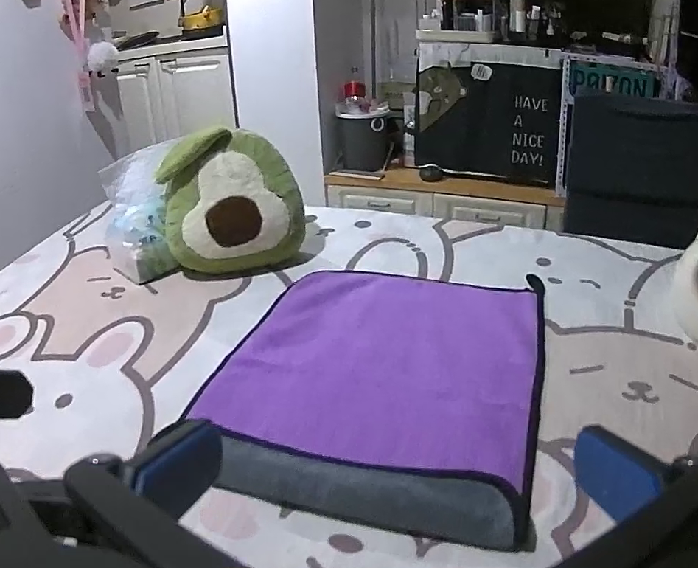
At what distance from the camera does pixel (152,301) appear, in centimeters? 64.4 centimeters
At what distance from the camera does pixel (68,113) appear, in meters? 1.175 meters
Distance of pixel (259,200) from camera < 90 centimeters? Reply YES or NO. YES
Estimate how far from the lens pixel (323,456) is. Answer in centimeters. 41.2 centimeters
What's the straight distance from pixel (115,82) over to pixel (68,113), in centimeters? 18.6 centimeters
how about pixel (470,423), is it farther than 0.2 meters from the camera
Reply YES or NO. YES
